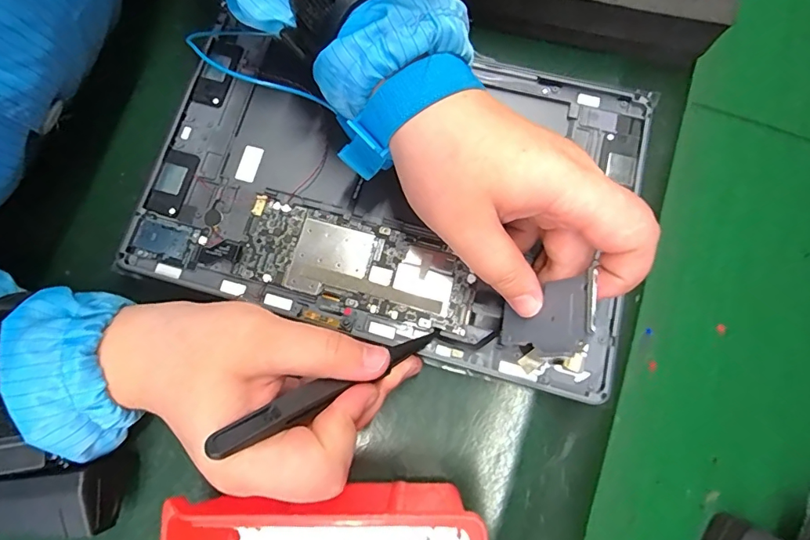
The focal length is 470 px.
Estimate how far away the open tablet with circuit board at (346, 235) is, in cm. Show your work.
Edges: (142, 191), (626, 308)
True span: about 26.9 cm
Span in the image = sqrt((626 - 142)^2 + (308 - 191)^2) = 498 px
Depth = focal length * true span / span in the image = 470 * 26.9 / 498 = 25.4 cm
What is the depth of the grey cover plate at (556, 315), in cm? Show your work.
Edges: (503, 311), (595, 311)
True span: about 3.9 cm
Span in the image = 595 - 503 = 92 px
Depth = focal length * true span / span in the image = 470 * 3.9 / 92 = 19.9 cm
